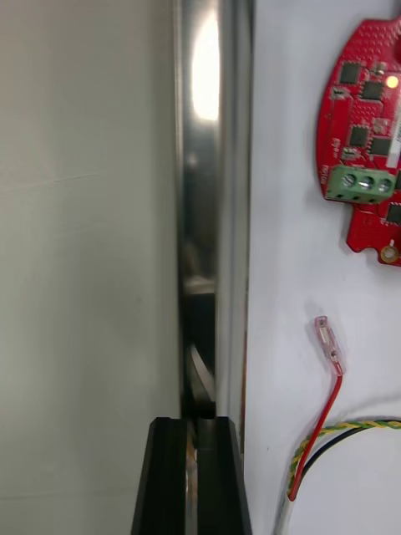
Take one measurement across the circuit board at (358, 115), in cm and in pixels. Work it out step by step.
True size ≈ 6.8 cm
Edge pixels: (358, 27), (358, 252)
Size in the image = 252 - 27 = 225 px
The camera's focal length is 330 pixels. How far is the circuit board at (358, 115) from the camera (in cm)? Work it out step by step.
Depth = focal length * true size / size in the image = 330 * 6.8 / 225 = 10.0 cm
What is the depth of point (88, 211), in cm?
11.3
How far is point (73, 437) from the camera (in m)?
0.14
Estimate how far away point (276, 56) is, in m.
0.10
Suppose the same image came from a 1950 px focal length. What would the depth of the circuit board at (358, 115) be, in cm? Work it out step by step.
Depth = focal length * true size / size in the image = 1950 * 6.8 / 225 = 58.9 cm
